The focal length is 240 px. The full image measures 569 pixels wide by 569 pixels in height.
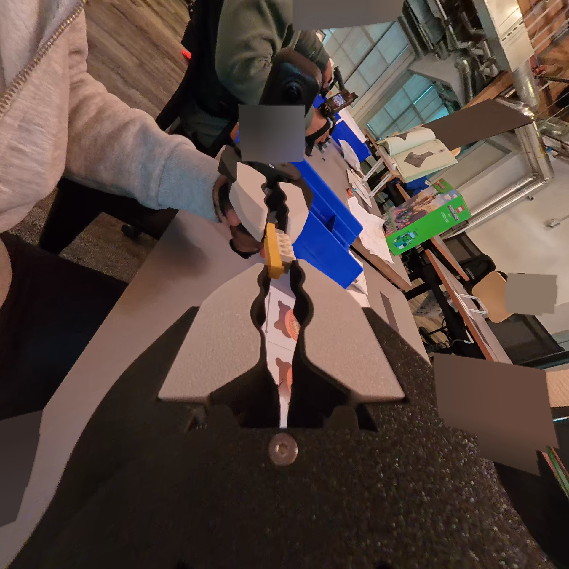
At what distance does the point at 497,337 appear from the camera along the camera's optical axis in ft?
7.725

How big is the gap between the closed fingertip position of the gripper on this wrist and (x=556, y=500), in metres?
0.311

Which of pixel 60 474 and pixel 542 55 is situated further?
pixel 542 55

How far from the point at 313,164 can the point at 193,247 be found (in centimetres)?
64.7

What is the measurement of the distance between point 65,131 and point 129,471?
0.230m

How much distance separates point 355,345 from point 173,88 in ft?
8.668

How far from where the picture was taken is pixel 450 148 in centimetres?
89.3

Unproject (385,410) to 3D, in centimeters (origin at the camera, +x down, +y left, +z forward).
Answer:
(3.2, -2.5, 6.0)

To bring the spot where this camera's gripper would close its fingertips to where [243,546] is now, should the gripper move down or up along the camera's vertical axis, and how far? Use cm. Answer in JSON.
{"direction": "down", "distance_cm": 5.2}

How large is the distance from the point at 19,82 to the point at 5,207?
0.241 ft

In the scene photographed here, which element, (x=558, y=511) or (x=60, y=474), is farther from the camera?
(x=558, y=511)

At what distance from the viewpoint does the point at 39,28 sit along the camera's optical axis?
0.127 meters

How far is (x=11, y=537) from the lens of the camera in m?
0.129

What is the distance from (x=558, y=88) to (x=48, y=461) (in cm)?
659.6

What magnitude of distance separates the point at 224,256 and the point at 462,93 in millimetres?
6918

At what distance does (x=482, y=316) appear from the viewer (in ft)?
7.184

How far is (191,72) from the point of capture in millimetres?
688

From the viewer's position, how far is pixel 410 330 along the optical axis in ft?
2.368

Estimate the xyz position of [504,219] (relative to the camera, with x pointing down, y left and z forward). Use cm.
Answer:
(-130.9, -442.7, 480.3)

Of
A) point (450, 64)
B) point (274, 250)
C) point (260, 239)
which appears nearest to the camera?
point (274, 250)

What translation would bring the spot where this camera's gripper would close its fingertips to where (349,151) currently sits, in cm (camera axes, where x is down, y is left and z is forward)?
(-69.3, -34.4, 112.0)

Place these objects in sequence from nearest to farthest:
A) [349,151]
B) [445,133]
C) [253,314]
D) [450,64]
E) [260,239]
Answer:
[253,314] → [260,239] → [445,133] → [349,151] → [450,64]

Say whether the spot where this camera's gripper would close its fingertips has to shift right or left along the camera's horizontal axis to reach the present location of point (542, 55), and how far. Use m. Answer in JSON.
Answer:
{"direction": "right", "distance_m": 3.867}

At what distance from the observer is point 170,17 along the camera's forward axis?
278.9 centimetres

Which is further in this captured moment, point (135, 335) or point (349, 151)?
point (349, 151)

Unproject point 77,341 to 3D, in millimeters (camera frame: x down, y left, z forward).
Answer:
(67, 242, 279)

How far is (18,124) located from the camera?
13.6 cm
